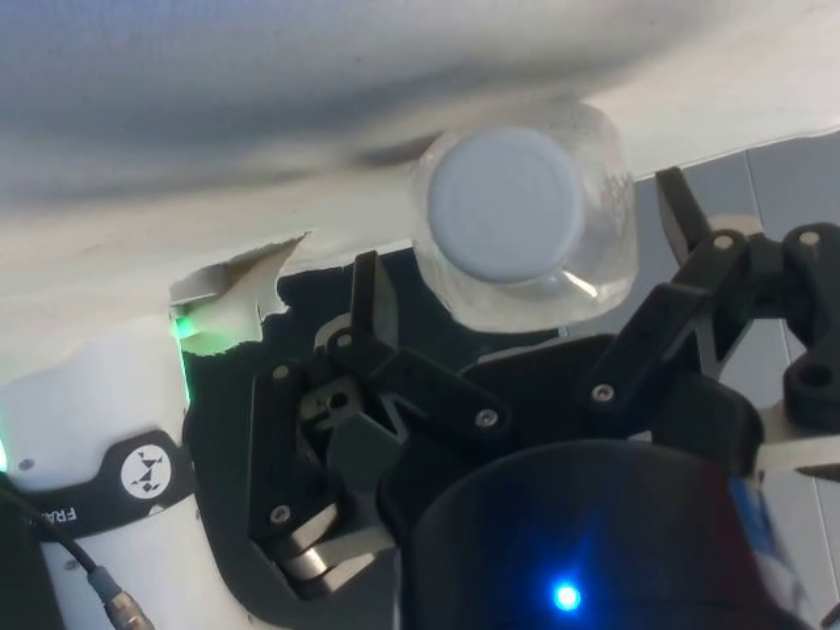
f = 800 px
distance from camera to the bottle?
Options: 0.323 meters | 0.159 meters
0.159 meters
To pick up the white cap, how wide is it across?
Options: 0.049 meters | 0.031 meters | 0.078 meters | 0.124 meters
0.031 meters
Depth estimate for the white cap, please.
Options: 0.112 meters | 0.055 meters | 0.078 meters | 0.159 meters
0.159 meters
